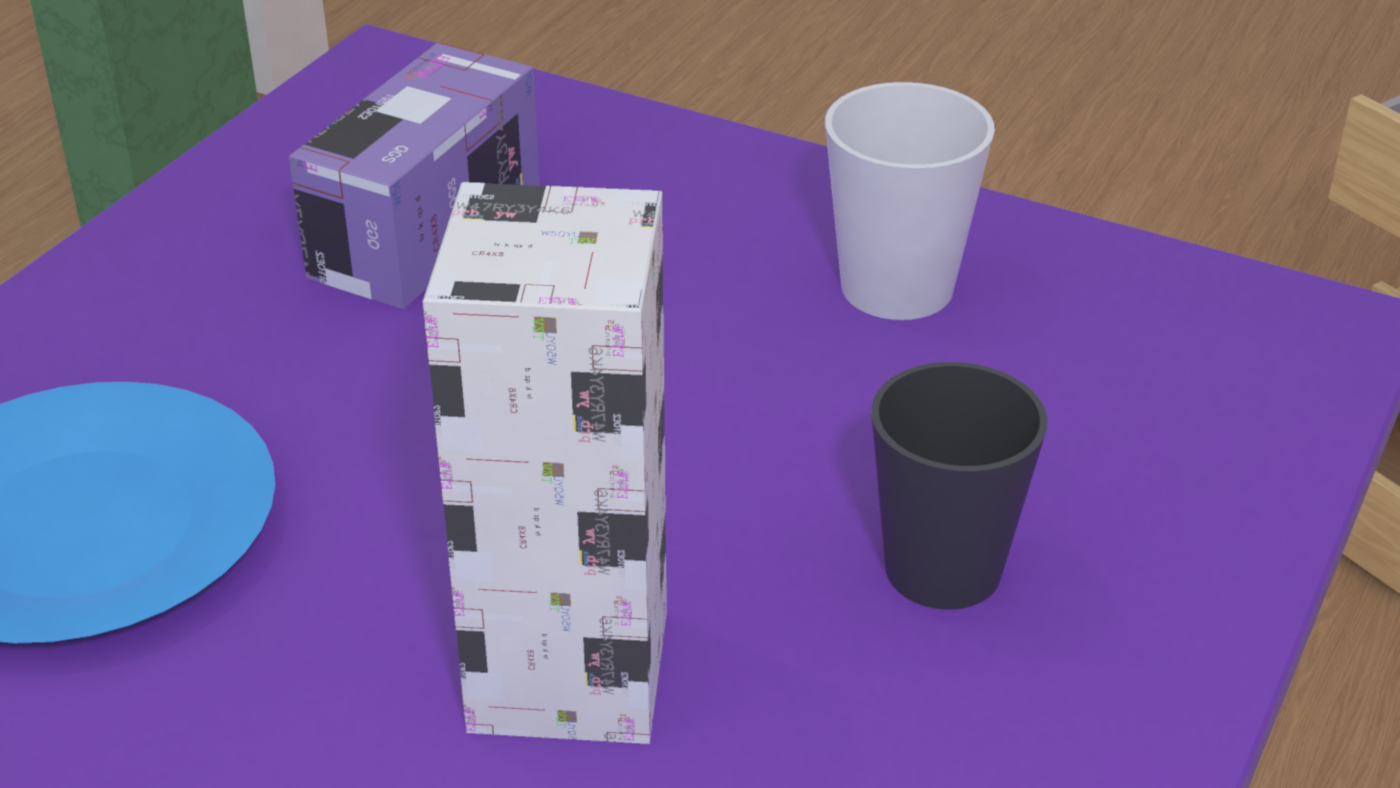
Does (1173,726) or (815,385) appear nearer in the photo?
(1173,726)

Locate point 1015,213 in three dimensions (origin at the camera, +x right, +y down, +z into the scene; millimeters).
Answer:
(168, -96, 1071)

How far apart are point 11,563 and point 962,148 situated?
482 mm

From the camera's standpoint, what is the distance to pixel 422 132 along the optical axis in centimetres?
99.3

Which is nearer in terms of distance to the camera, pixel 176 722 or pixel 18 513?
pixel 176 722

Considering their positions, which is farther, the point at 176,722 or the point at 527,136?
the point at 527,136

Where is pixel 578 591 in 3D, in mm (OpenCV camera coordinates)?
(-44, 71, 726)

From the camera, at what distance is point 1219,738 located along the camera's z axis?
2.548ft

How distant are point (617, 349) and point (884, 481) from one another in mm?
185

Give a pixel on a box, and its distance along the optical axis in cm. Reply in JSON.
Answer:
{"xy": [410, 169], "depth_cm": 96.7}

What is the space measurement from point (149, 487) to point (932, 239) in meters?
0.38

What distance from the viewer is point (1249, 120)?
8.109ft

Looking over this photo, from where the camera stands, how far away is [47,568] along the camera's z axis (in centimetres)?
84.5

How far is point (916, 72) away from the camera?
2565 mm

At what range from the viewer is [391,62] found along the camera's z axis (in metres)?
1.20

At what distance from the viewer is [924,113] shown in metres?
0.99

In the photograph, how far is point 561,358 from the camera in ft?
2.17

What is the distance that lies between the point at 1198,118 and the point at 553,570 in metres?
1.92
